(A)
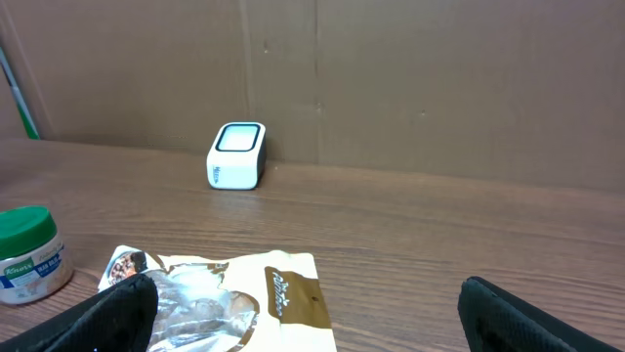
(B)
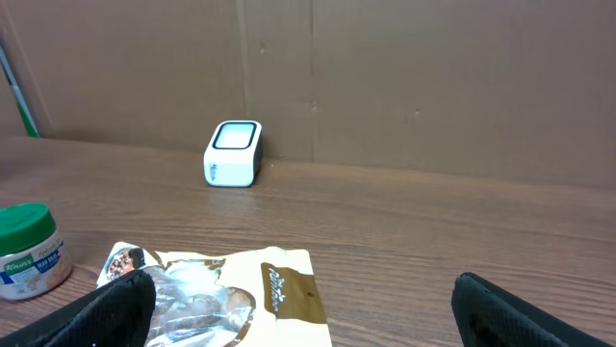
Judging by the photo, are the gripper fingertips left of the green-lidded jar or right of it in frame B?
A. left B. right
B
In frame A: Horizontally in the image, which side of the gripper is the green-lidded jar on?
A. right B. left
B
